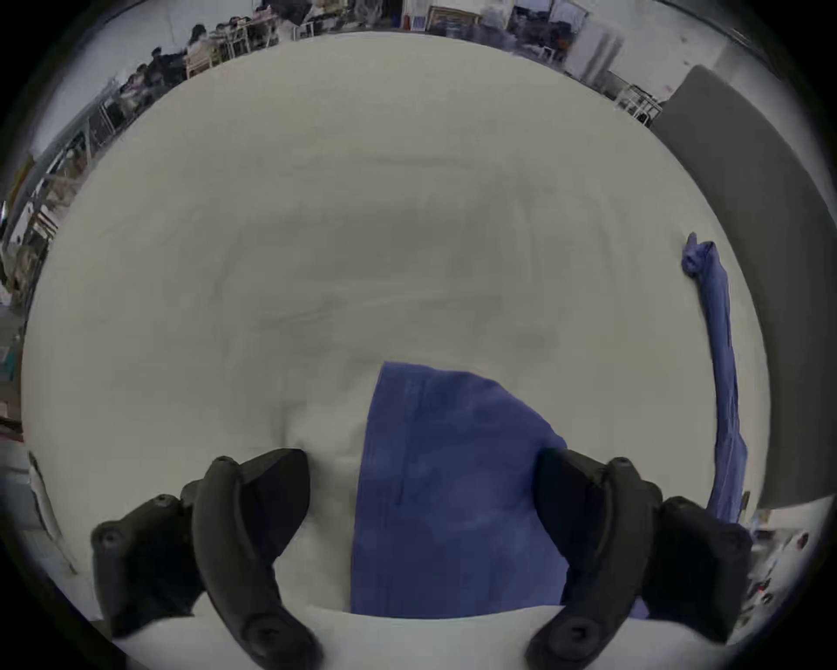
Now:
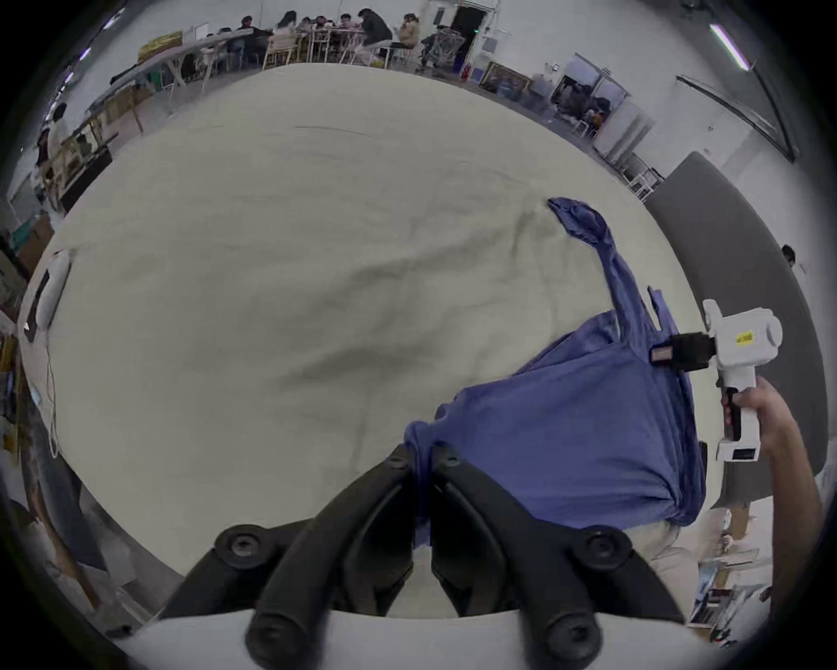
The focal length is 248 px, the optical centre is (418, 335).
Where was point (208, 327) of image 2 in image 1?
out of view
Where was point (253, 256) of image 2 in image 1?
out of view
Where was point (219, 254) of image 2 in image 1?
out of view
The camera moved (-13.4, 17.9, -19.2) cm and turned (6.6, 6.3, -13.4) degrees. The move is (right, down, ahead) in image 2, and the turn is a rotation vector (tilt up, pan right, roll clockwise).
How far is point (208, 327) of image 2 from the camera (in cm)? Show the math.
Match in image 1: out of view, so can't triangulate
Depth by eye ≈ 15.1 cm
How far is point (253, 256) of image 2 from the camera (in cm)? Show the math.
Match in image 1: out of view, so can't triangulate
Depth by eye ≈ 18.4 cm
